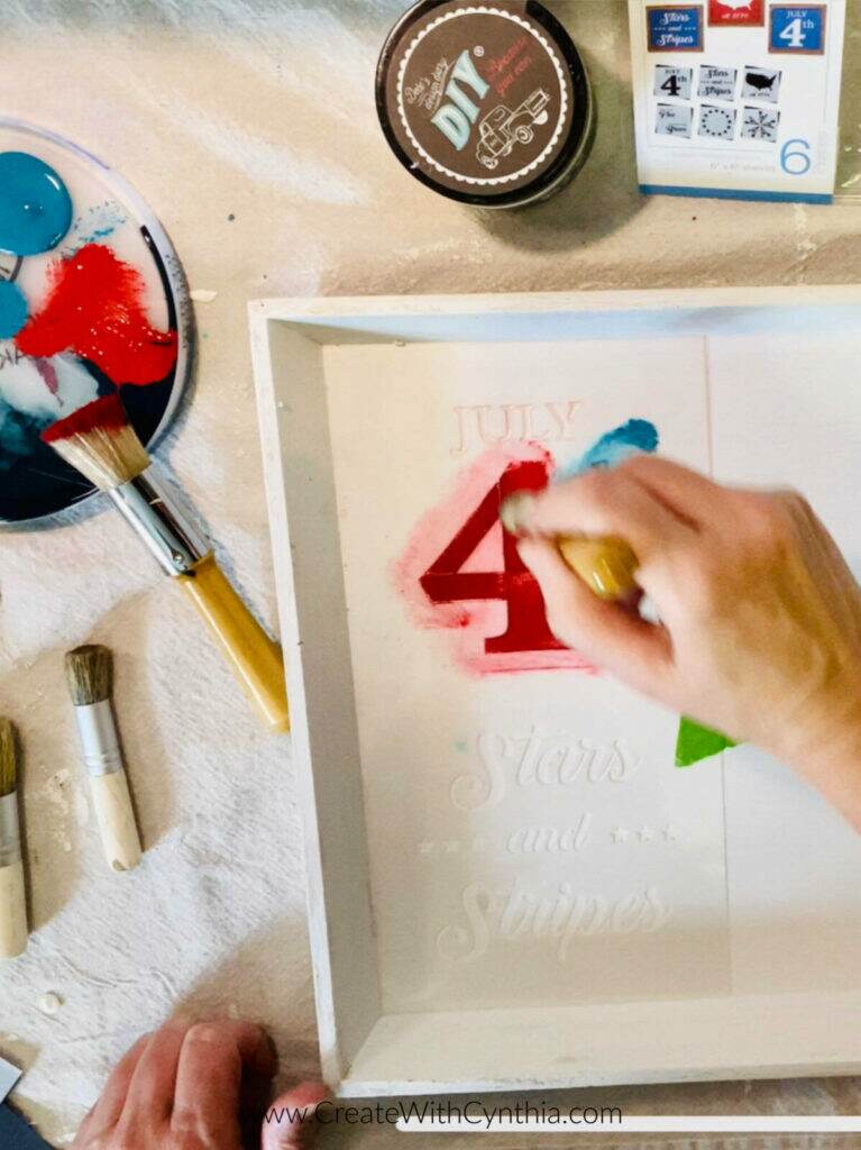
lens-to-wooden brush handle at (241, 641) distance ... 20 inches.
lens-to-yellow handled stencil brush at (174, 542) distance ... 20 inches.
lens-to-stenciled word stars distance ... 20 inches.
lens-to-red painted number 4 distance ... 20 inches.
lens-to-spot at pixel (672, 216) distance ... 20 inches.
